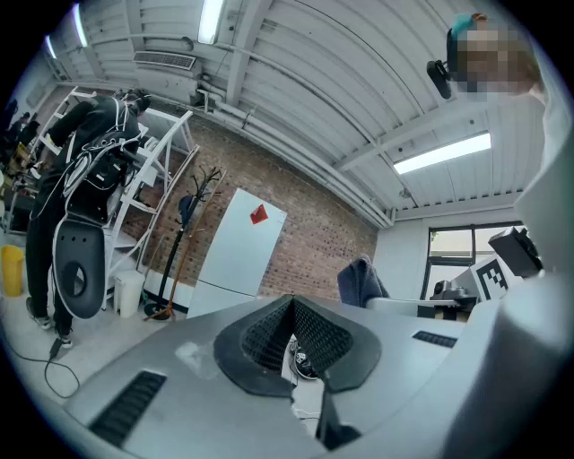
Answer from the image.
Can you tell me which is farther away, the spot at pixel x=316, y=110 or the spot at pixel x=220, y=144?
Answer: spot at pixel x=220, y=144
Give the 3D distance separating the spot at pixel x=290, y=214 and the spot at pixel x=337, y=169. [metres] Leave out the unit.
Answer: 1.07
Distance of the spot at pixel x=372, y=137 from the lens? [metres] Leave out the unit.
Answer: 1.43
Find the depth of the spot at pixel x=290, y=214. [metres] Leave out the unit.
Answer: 2.01
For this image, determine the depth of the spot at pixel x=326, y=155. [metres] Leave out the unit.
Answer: 2.09
